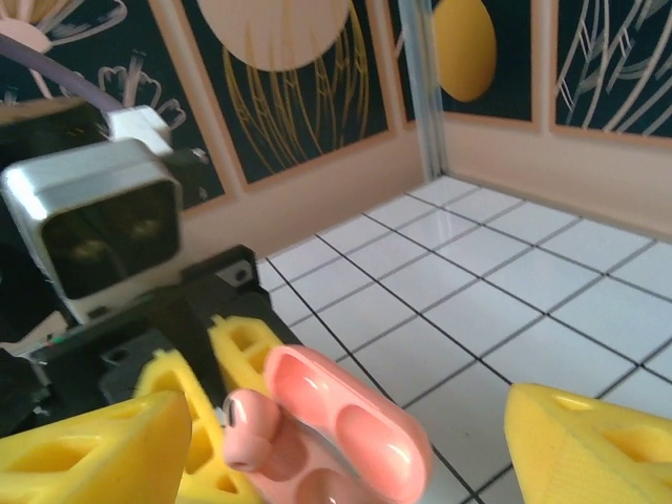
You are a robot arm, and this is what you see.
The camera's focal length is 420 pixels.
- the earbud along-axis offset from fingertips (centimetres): 1.5
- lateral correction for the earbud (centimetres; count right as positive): -2.5
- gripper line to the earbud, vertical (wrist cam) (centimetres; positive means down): 1.9
